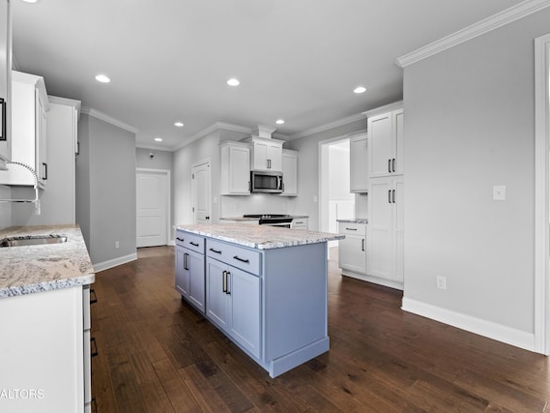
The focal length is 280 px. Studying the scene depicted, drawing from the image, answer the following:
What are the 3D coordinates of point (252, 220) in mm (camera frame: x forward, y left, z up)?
(4938, 398, -240)

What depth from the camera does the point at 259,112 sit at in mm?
4603

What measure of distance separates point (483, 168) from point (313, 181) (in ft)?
11.1

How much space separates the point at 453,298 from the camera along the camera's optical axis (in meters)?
2.63

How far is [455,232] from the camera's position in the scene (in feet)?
8.55

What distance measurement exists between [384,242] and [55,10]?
4.07m

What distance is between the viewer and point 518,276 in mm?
2283

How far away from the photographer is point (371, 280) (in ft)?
13.2

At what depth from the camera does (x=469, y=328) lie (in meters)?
2.52

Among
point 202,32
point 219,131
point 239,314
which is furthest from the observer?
point 219,131

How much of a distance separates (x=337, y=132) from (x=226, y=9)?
3386 mm

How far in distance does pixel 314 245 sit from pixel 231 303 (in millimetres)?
780

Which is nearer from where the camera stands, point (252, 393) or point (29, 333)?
point (29, 333)

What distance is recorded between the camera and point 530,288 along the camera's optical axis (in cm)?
223

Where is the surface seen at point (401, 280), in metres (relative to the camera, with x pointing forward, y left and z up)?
(3.60, -1.59, -0.93)

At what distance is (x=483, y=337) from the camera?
2420 mm

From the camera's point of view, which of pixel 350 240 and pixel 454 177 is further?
pixel 350 240

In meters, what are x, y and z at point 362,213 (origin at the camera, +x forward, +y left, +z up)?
(4.72, -1.46, -0.11)

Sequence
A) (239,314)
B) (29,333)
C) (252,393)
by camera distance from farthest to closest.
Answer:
1. (239,314)
2. (252,393)
3. (29,333)

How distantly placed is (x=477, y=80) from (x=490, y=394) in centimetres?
237

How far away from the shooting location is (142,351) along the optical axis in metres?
2.13

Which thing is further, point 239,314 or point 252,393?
point 239,314

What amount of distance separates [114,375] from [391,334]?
217 cm
